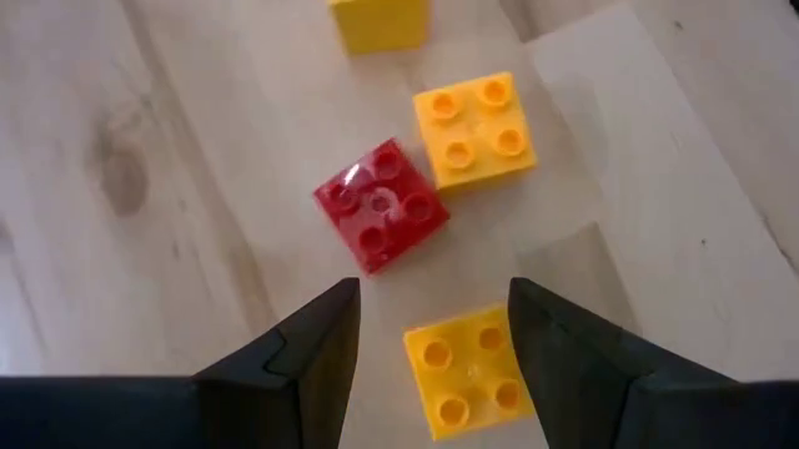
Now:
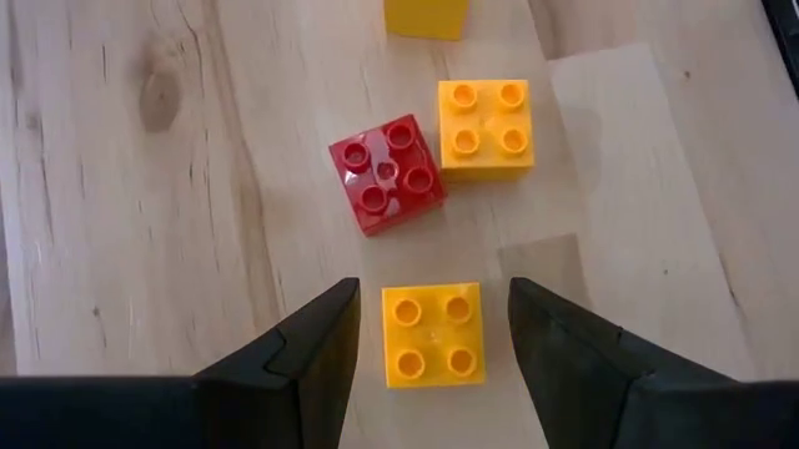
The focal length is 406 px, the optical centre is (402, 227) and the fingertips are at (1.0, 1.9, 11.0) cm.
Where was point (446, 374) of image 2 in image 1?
[494, 413]
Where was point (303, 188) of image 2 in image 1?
[297, 241]
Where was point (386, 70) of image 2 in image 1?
[354, 96]
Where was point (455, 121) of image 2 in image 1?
[441, 135]
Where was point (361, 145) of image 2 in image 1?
[347, 184]
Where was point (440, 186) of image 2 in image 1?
[441, 208]
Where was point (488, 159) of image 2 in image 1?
[487, 167]
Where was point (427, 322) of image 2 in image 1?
[461, 361]
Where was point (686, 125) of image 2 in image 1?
[688, 79]
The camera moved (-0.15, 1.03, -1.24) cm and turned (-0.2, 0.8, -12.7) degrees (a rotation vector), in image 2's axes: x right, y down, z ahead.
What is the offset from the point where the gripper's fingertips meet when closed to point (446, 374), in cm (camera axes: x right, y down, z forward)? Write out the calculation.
In image 1: (494, 413)
Lens distortion: small
Corrected for the turn = (494, 413) rotated by (0.2, -0.8, 12.7) degrees = (445, 426)
Parallax in y = 426 - 374 = 52 px
Pixels from centre = 426 - 227 = 199 px
Depth = (focal length * move down - pixels from centre * move ahead) / parallax = (406 * 1.03 - 199 * (-1.24)) / 52 = (418.18 - (-246.76)) / 52 = 664.94 / 52 = 12.8 cm
Right of the camera = (x - centre x) * depth / focal length = (446 - 402) * 12.8 / 406 = 1.4 cm
Down from the camera = (y - centre y) * depth / focal length = (374 - 227) * 12.8 / 406 = 4.6 cm
Offset = (right, down, depth) - fingertips = (1.4, 4.6, 12.8) - (1.0, 1.9, 11.0) = (0.4, 2.7, 1.8) cm
Between the fingers? no
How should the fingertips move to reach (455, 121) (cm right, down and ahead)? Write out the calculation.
In image 1: (441, 135)
Lens distortion: small
Corrected for the turn = (441, 135) rotated by (0.2, -0.8, 12.7) degrees = (455, 144)
Parallax in y = 144 - 121 = 23 px
Pixels from centre = 144 - 227 = -83 px
Depth = (focal length * move down - pixels from centre * move ahead) / parallax = (406 * 1.03 - (-83) * (-1.24)) / 23 = (418.18 - 102.92) / 23 = 315.26 / 23 = 13.7 cm
Right of the camera = (x - centre x) * depth / focal length = (455 - 402) * 13.7 / 406 = 1.8 cm
Down from the camera = (y - centre y) * depth / focal length = (121 - 227) * 13.7 / 406 = -3.6 cm
Offset = (right, down, depth) - fingertips = (1.8, -3.6, 13.7) - (1.0, 1.9, 11.0) = (0.8, -5.5, 2.7) cm
Between the fingers? no
